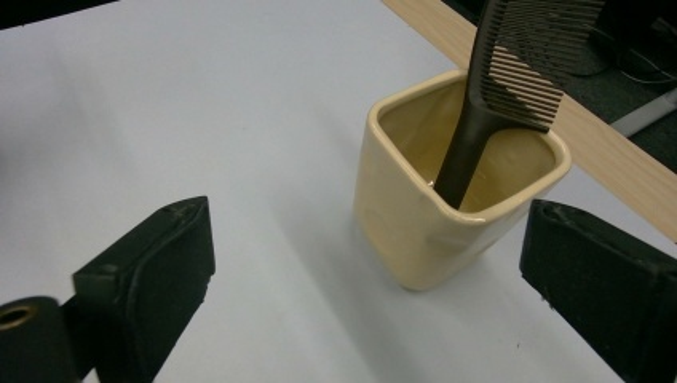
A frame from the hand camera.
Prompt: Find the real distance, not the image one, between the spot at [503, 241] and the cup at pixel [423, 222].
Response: 12.8 cm

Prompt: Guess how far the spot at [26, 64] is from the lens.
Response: 34.5 cm

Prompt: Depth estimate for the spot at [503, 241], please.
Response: 25.8 cm

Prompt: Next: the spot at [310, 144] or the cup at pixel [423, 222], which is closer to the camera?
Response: the cup at pixel [423, 222]

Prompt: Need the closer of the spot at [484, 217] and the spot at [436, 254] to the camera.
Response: the spot at [484, 217]

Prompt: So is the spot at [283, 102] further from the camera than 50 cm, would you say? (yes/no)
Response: no

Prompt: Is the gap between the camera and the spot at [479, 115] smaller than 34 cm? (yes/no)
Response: yes

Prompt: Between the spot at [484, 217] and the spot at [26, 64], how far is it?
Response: 44.5 cm

